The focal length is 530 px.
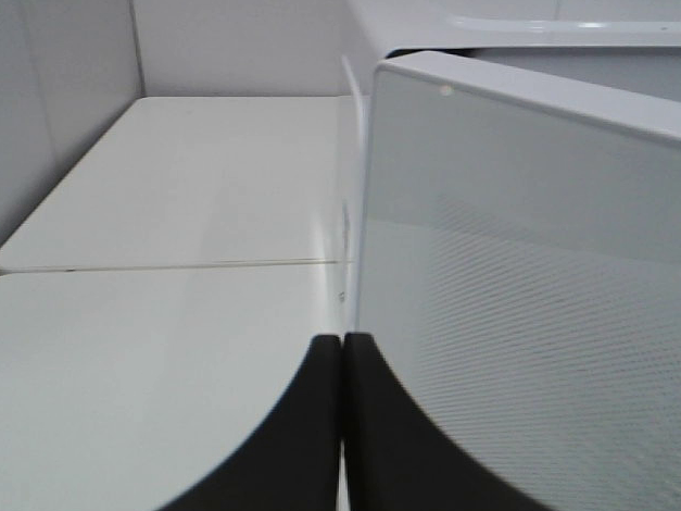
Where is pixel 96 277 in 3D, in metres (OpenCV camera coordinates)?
(-0.235, 0.021, 0.519)

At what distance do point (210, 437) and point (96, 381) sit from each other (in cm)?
10.9

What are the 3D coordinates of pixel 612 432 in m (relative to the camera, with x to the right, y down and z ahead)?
(0.084, 0.055, 0.170)

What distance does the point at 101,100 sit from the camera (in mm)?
835

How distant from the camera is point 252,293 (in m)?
0.500

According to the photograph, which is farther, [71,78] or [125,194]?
[71,78]

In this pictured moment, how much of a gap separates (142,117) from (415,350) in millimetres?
800

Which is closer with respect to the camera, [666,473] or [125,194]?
[666,473]

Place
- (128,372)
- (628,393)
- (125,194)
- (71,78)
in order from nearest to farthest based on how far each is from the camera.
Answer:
(628,393), (128,372), (125,194), (71,78)

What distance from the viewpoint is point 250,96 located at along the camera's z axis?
97.5 centimetres

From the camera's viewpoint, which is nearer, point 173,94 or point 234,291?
point 234,291

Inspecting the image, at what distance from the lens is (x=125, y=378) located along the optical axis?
16.20 inches

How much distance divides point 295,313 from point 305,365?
37.5 cm

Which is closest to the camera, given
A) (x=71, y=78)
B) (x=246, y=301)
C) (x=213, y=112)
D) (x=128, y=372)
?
(x=128, y=372)

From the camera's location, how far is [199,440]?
0.365 metres

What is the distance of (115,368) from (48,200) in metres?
0.324

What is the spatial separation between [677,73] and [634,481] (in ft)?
0.521

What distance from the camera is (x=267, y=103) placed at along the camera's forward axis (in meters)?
0.953

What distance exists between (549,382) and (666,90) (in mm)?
135

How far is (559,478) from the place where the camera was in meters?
0.193

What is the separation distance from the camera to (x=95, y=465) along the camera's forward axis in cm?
35.0

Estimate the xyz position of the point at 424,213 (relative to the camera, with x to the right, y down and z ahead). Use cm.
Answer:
(3.1, -1.6, 19.9)

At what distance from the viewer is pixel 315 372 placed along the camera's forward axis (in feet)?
0.324
